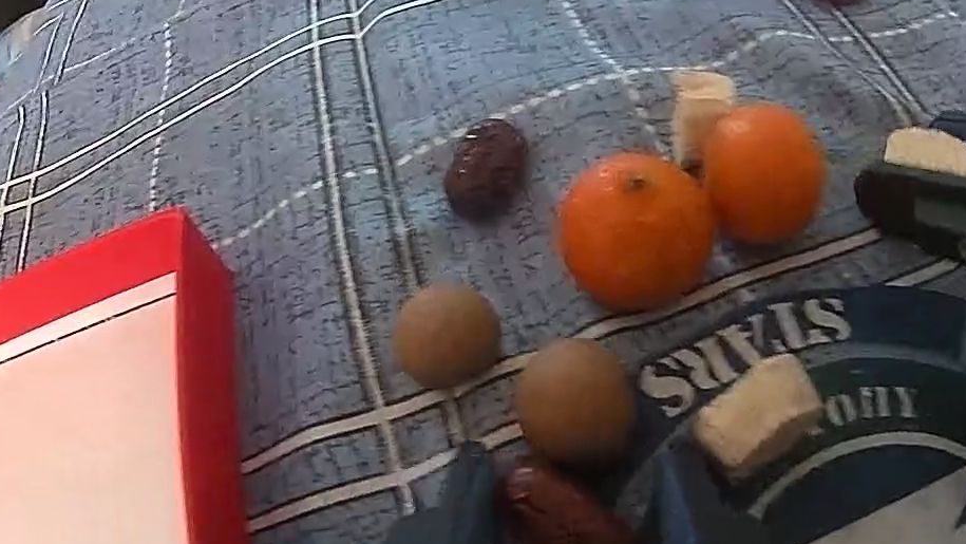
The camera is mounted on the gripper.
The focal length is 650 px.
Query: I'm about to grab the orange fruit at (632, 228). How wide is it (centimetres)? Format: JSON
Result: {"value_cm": 3.1}
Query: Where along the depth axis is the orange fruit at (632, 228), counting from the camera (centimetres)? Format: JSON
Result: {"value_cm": 12.5}
